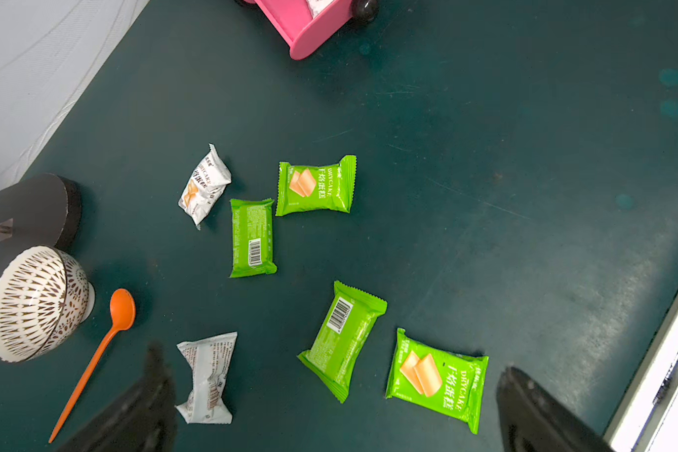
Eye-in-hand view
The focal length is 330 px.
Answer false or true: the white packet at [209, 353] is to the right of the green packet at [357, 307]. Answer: false
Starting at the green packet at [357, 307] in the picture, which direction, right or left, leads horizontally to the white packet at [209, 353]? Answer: left
